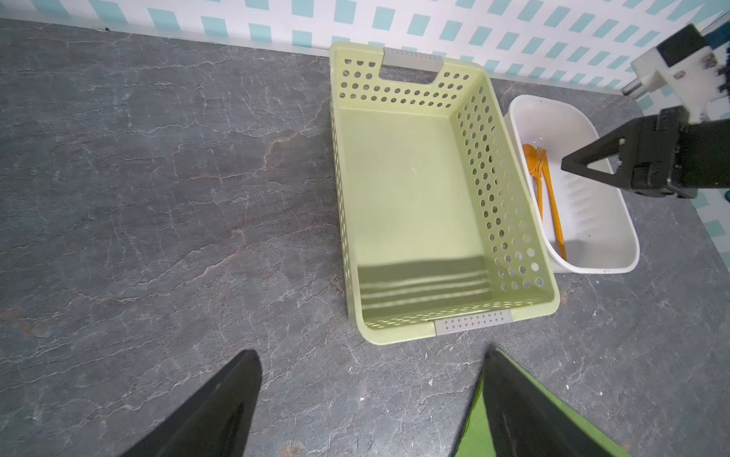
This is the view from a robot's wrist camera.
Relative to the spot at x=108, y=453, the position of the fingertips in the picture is higher.
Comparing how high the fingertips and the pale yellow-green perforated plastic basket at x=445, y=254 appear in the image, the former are lower.
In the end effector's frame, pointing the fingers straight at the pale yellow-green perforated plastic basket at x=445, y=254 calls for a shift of 10.0 cm to the right and 9.5 cm down.
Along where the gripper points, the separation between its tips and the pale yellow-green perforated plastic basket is 21.1 cm.
